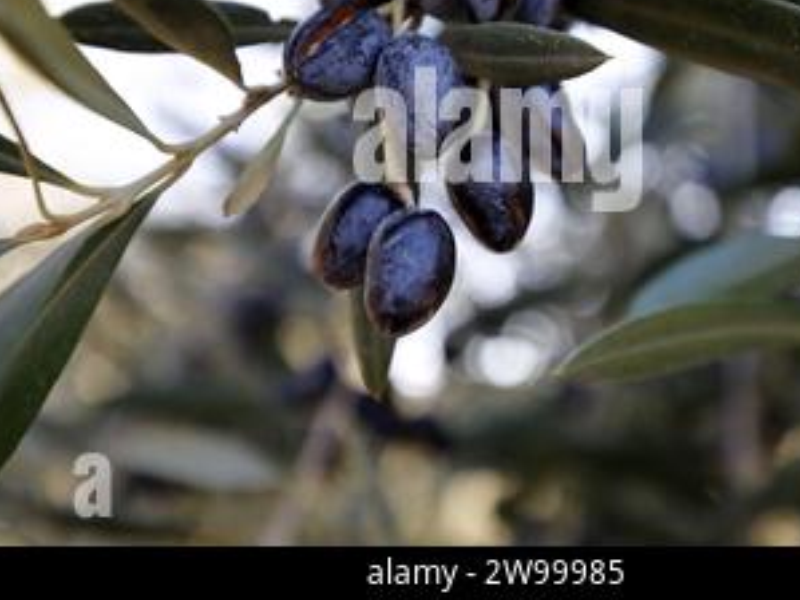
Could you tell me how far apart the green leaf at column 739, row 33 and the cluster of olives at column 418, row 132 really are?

Roughly 6.1 centimetres

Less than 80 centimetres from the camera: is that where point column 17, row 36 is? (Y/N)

Y

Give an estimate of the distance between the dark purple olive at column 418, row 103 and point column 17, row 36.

Roughly 5.7 centimetres

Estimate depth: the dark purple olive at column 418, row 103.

Roughly 37.2 centimetres

